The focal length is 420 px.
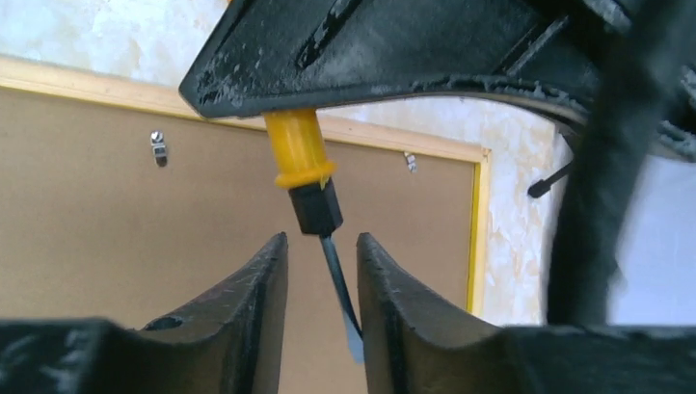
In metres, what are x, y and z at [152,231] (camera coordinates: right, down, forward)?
(-0.126, 0.022, 0.264)

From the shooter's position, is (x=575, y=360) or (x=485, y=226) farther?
(x=485, y=226)

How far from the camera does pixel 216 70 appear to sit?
0.104 m

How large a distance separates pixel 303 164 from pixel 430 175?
285 mm

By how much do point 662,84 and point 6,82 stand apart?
289mm

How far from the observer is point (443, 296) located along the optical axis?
0.399m

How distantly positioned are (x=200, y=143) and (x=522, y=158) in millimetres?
353

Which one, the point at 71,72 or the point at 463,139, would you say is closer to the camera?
the point at 71,72

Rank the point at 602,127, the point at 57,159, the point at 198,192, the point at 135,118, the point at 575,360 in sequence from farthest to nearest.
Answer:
the point at 198,192, the point at 135,118, the point at 57,159, the point at 602,127, the point at 575,360

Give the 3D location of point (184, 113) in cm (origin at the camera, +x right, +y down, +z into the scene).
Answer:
(-10.9, -5.6, 27.2)

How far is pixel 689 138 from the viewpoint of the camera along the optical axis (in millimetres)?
75

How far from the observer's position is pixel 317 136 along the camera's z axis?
119 mm

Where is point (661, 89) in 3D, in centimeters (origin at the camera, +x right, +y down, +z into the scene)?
(4.6, -1.6, 6.2)

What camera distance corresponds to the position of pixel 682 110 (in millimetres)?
76

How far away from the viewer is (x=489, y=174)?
16.39 inches

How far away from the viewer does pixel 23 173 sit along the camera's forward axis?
0.228 meters

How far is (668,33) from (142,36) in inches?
11.24

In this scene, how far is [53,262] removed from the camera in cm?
23.7

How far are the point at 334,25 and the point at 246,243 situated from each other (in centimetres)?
22.6

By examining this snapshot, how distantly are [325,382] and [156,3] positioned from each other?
1.002ft

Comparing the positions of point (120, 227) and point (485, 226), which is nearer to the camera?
point (120, 227)

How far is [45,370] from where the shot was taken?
1.23 inches

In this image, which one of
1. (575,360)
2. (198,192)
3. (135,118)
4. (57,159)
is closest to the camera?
(575,360)
